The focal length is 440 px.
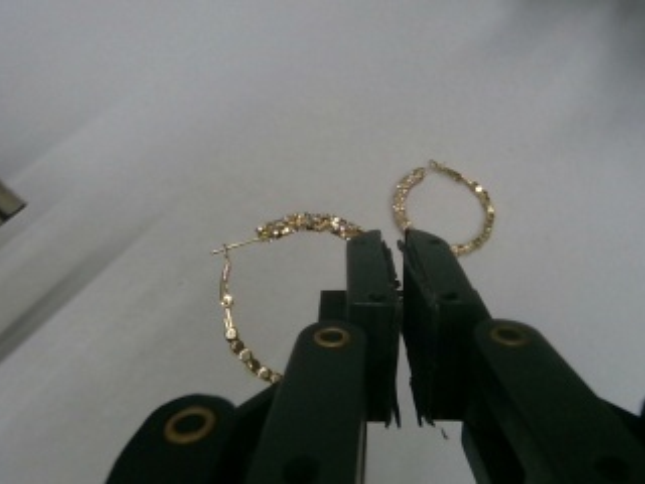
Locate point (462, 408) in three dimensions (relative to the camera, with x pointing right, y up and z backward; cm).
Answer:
(2.5, -2.9, -7.6)

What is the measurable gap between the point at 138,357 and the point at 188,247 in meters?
0.045

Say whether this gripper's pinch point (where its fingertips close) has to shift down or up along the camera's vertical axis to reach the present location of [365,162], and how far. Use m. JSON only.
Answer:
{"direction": "up", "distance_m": 0.043}

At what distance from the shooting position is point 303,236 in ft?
0.583

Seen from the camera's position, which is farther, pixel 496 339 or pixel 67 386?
pixel 67 386

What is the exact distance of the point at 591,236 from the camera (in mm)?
181

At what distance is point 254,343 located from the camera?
0.518 ft

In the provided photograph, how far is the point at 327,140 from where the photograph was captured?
0.201m

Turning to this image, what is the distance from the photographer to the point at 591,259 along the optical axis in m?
0.176

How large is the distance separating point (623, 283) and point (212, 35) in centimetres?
22.7

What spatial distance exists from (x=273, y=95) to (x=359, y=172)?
59 millimetres

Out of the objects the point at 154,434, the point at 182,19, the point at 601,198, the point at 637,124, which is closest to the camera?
the point at 154,434

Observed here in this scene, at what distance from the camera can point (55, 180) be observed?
0.187 m

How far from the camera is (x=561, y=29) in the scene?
0.243 m

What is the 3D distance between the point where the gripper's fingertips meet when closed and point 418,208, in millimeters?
80

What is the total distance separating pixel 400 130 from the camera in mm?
205

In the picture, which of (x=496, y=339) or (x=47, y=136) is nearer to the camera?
(x=496, y=339)

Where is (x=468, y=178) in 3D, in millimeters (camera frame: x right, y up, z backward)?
(66, 29, -193)

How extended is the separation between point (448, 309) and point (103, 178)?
0.542 feet

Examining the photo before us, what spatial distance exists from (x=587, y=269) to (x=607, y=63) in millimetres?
132

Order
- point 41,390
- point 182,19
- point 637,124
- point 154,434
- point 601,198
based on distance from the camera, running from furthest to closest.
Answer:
point 182,19 → point 637,124 → point 601,198 → point 41,390 → point 154,434

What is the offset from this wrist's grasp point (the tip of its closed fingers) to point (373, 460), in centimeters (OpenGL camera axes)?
(0.1, -6.4, -2.9)

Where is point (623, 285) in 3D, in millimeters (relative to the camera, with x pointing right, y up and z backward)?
(123, -18, -171)

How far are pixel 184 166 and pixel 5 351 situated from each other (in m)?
0.093

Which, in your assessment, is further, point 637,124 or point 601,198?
point 637,124

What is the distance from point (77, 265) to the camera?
0.558 ft

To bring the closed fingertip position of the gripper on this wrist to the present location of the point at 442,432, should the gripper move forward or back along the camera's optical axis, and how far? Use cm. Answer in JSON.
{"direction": "forward", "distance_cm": 3.1}
